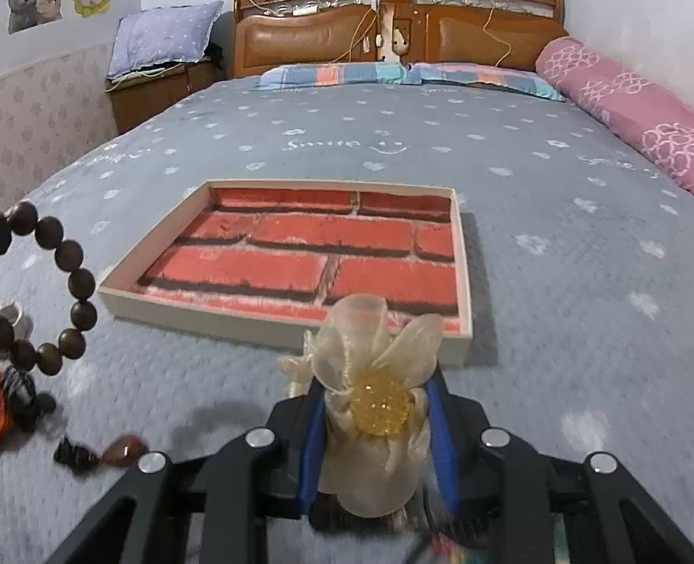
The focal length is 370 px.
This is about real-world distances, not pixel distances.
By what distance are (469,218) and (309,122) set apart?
0.57 metres

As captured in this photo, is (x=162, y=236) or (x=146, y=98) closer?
(x=162, y=236)

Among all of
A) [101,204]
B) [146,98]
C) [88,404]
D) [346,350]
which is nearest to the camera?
[346,350]

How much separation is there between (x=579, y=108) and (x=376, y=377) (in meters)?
1.47

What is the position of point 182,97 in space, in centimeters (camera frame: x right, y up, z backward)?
(-86.3, 93.5, -157.2)

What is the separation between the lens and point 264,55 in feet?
5.27

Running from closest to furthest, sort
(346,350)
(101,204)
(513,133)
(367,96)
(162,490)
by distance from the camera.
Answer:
(162,490)
(346,350)
(101,204)
(513,133)
(367,96)

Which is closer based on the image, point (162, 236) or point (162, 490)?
point (162, 490)

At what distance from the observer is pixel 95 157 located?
80.1 centimetres

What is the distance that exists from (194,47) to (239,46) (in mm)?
260

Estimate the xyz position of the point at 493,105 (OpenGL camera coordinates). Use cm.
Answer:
(45.1, 55.3, -98.6)

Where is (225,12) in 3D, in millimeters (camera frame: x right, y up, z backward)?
(-724, 1514, -1578)

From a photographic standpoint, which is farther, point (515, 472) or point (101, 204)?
point (101, 204)

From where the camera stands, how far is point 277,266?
1.175ft

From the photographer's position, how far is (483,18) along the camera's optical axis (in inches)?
54.16

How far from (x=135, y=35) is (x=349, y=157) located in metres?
1.86

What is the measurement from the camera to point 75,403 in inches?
9.06

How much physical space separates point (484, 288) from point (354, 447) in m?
0.25

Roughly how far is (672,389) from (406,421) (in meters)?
0.26

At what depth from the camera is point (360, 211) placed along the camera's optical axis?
43.8 centimetres

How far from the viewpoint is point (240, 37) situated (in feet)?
5.25

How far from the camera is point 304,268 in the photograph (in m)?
0.35

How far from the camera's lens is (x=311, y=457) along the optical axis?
0.08 m
